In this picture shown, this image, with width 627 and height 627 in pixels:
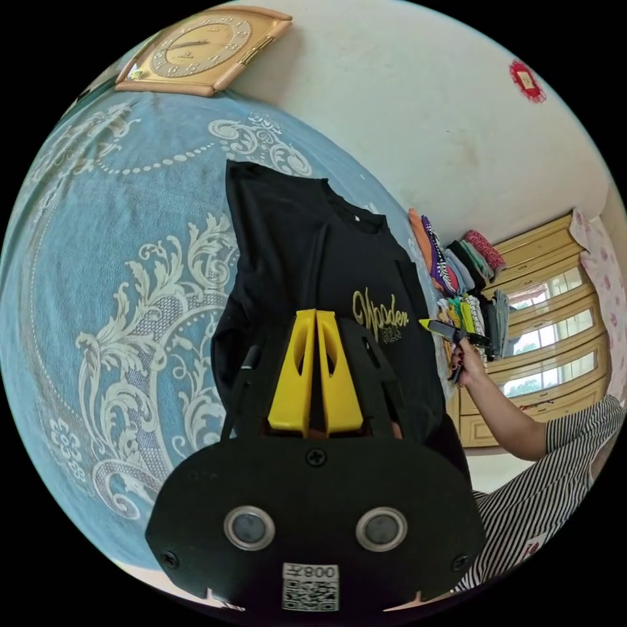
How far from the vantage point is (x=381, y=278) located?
55.1 cm

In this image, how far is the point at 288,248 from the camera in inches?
12.48

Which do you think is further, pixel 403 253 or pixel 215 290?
pixel 403 253

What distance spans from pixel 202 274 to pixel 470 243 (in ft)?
7.155

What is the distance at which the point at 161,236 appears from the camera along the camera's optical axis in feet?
0.618

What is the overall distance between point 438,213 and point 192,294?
1813mm

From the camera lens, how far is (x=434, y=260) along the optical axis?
1.062 metres

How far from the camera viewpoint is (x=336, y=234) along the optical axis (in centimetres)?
43.7

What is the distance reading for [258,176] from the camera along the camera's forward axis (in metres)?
0.310

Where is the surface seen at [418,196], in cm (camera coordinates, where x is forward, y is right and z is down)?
(105.9, 78.4, -91.4)

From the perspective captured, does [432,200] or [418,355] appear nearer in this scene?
[418,355]

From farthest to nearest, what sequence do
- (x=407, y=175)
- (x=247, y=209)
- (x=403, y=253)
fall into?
(x=407, y=175), (x=403, y=253), (x=247, y=209)

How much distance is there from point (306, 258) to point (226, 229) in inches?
6.15

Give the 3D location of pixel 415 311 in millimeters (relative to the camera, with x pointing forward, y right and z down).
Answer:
(666, 404, -26)

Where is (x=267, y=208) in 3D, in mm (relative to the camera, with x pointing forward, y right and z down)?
(307, -90, -210)

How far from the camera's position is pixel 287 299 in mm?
287

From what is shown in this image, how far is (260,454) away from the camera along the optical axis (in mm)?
47

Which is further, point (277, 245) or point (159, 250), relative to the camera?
point (277, 245)

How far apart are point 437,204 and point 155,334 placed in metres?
1.792

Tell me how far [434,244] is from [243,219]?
1321 millimetres

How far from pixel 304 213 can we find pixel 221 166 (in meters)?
0.214

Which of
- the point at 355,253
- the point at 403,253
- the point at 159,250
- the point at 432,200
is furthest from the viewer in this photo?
the point at 432,200

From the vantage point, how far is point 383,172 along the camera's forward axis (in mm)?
882
